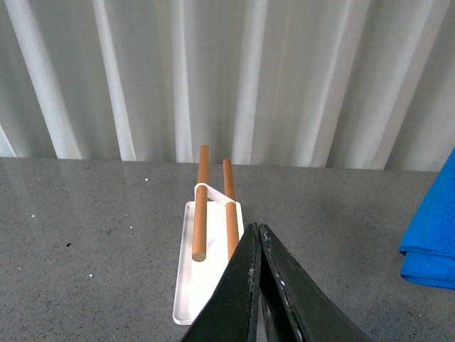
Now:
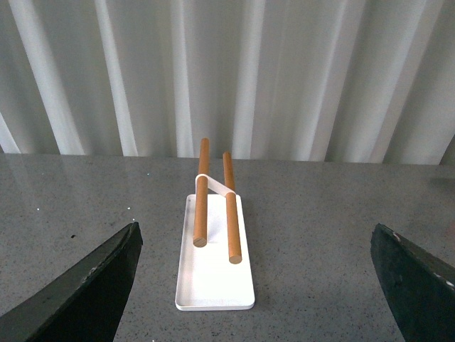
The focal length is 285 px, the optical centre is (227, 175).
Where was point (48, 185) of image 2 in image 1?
[44, 191]
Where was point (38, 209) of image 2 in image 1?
[33, 215]
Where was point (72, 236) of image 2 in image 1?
[68, 245]
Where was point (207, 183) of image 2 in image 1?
[206, 192]
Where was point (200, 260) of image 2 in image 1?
[198, 273]
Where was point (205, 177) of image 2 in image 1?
[205, 187]
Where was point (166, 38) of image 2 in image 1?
[166, 42]
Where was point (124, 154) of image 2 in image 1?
[122, 159]
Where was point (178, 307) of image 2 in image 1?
[175, 321]
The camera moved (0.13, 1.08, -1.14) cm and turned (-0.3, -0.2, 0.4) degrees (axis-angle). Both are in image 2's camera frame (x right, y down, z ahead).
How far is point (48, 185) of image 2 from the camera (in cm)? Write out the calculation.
In image 1: (44, 191)
Lens distortion: small
With the camera's turn undone = (44, 191) rotated by (0.3, 0.2, -0.4) degrees = (46, 191)
Parallax in y = 191 - 185 = 6 px, too small to triangulate
Estimated depth ≈ 60.9 cm
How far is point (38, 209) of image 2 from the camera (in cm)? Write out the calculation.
In image 1: (33, 215)
Lens distortion: small
With the camera's turn undone = (33, 215) rotated by (0.3, 0.2, -0.4) degrees = (35, 215)
Parallax in y = 215 - 209 = 6 px, too small to triangulate
Estimated depth ≈ 54.0 cm
